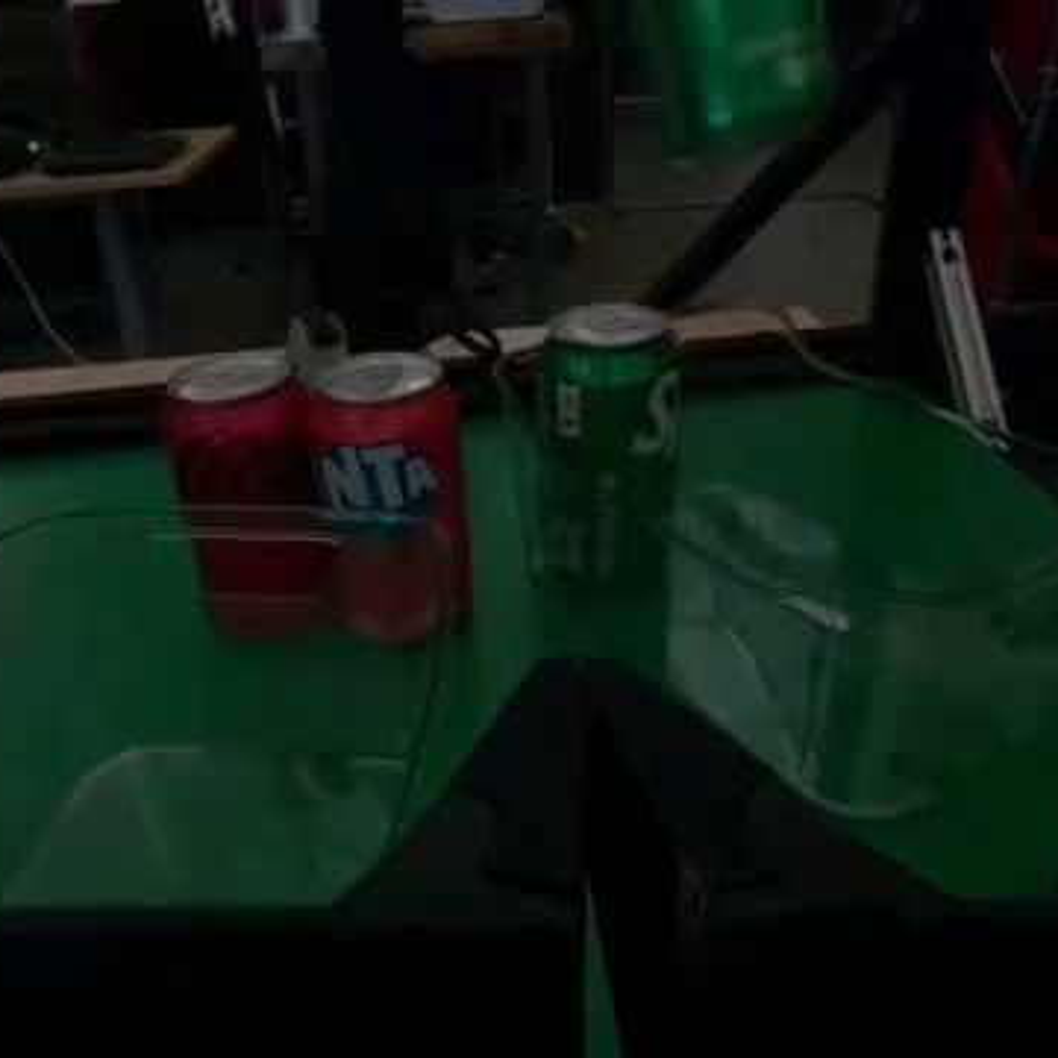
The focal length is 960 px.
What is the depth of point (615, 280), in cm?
343.9
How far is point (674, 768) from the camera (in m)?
0.076
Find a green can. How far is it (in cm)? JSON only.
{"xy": [606, 362], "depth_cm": 42.2}
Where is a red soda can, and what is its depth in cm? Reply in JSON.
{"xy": [386, 412], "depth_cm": 39.0}
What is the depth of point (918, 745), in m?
0.373
